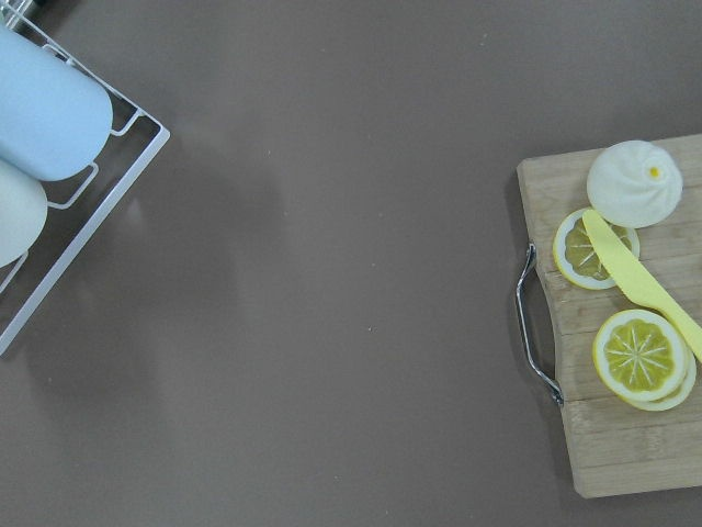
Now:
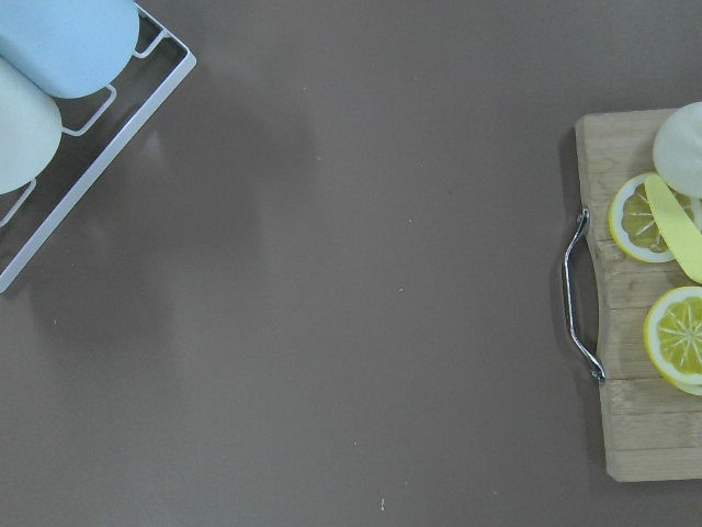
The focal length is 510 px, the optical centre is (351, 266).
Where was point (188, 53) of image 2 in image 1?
[161, 128]
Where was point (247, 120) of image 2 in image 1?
[219, 183]
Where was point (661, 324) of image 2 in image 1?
[608, 346]
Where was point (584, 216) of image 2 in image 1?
[531, 251]
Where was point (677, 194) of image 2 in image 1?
[613, 226]
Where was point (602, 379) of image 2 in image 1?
[561, 401]
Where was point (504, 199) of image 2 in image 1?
[457, 239]
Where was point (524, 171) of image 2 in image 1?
[474, 213]
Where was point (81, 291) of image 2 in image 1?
[73, 351]
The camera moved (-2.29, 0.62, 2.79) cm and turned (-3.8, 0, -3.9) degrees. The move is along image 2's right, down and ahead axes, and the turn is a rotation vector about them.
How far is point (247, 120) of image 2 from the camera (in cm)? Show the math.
Match in image 1: (219, 183)
Lens distortion: small
With the camera's turn undone = (219, 183) rotated by (3.8, 0, 3.9) degrees = (224, 139)
Parallax in x = 224 − 247 = -23 px
Pixels from centre = 224 − 351 = -127 px
Depth = (focal length × move right − pixels from centre × move ahead) ÷ parallax = (510 × (-2.29) − (-127) × 2.79) ÷ (-23) = (-1167.9 − (-354.33)) ÷ (-23) = -813.57 ÷ (-23) = 35.4 cm
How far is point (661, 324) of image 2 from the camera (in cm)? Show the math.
Match in image 1: (608, 346)
Lens distortion: small
With the camera's turn undone = (608, 346) rotated by (3.8, 0, 3.9) degrees = (601, 329)
Parallax in x = 601 − 661 = -60 px
Pixels from centre = 601 − 351 = 250 px
Depth = (focal length × move right − pixels from centre × move ahead) ÷ parallax = (510 × (-2.29) − 250 × 2.79) ÷ (-60) = (-1167.9 − 697.5) ÷ (-60) = -1865.4 ÷ (-60) = 31.1 cm
